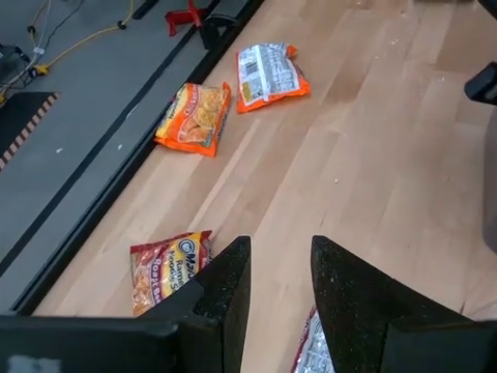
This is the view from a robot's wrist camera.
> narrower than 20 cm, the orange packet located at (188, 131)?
yep
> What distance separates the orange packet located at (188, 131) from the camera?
I'd say 534 mm.
